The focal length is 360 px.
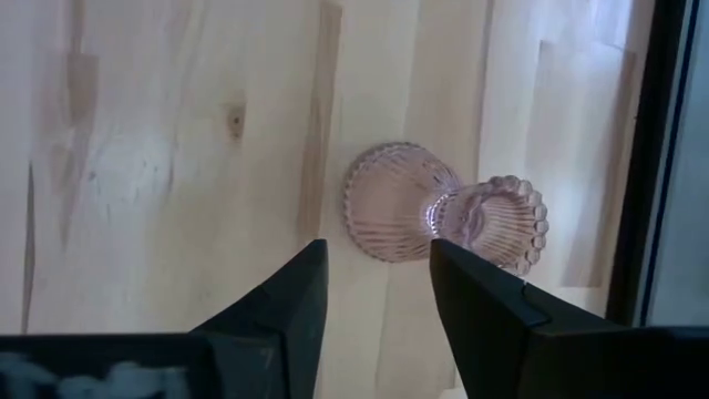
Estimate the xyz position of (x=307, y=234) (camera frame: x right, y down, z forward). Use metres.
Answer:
(-0.024, 0.020, 0.195)

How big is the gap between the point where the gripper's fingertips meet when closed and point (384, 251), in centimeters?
9.2

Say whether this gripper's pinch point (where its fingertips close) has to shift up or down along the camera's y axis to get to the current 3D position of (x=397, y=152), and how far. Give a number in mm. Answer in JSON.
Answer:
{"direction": "up", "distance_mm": 43}

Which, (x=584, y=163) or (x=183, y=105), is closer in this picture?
(x=183, y=105)

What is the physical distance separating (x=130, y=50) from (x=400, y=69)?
13.4 centimetres

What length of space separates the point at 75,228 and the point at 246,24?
0.124 metres

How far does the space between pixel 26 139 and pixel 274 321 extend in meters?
0.164

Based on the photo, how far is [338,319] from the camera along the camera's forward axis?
0.676 ft

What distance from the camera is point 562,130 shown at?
24.2cm

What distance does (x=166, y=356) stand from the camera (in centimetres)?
3.3

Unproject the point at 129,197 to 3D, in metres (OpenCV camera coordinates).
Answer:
(-0.104, 0.000, 0.168)

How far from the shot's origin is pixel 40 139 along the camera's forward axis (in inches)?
6.10

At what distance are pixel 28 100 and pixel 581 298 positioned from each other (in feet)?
1.129

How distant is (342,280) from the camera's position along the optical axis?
0.205 meters

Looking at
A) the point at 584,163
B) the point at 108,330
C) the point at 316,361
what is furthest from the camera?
the point at 584,163

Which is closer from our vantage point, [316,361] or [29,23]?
[316,361]

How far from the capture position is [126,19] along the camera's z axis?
0.160 m

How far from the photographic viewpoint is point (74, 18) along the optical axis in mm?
154

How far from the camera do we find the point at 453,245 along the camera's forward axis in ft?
0.331

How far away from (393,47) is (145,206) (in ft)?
0.500

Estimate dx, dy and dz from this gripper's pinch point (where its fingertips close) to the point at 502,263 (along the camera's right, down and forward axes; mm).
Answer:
(44, 6, 23)

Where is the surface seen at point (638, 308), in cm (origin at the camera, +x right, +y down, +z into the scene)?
(20.9, 8.1, 26.1)

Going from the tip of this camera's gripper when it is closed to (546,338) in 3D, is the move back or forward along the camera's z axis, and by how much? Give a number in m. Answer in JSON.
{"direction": "back", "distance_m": 0.053}

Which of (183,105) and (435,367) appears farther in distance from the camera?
(435,367)

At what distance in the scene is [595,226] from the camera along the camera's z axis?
0.259 m

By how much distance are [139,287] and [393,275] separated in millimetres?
134

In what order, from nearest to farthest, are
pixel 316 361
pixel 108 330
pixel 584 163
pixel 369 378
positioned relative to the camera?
pixel 316 361
pixel 108 330
pixel 369 378
pixel 584 163
